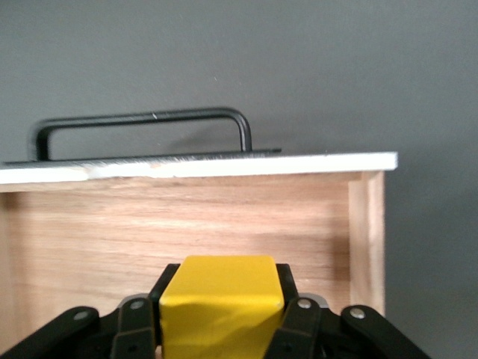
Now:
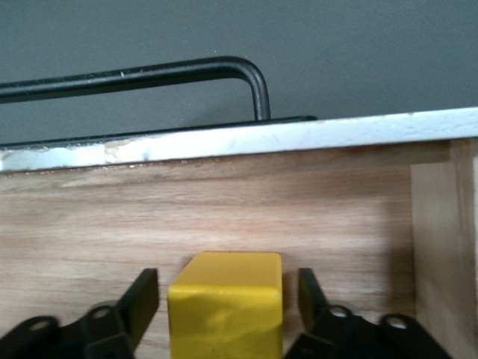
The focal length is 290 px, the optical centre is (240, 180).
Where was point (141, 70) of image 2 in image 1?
[166, 113]
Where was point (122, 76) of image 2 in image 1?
[153, 117]
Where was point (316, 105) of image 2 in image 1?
[294, 125]
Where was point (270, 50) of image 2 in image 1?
[259, 80]
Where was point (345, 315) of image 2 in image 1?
on the gripper
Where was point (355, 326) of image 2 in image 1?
on the gripper
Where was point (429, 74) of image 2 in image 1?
[382, 104]
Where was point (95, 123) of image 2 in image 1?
[116, 132]
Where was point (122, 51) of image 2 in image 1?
[140, 75]
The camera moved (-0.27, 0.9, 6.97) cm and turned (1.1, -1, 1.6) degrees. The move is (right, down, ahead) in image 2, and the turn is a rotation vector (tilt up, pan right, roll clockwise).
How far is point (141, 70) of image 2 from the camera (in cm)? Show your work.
In image 1: (166, 113)
Lens distortion: small
Without the rotation = (166, 113) rotated by (-1.1, 1, -1.6) degrees = (170, 121)
Shift in y = 121 − 70 = 51 px
Pixels from centre = 121 − 180 = -59 px
Depth = (focal length × move down − pixels from centre × move ahead) ÷ shift = (290 × 0.9 − (-59) × 6.97) ÷ 51 = (261 − (-411.23)) ÷ 51 = 672.23 ÷ 51 = 13.2 cm
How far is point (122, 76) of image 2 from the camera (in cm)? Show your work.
In image 1: (153, 117)
Lens distortion: small
Without the rotation = (153, 117) rotated by (-1.1, 1, -1.6) degrees = (157, 125)
Shift in y = 125 − 76 = 49 px
Pixels from centre = 125 − 180 = -55 px
Depth = (focal length × move down − pixels from centre × move ahead) ÷ shift = (290 × 0.9 − (-55) × 6.97) ÷ 49 = (261 − (-383.35)) ÷ 49 = 644.35 ÷ 49 = 13.2 cm
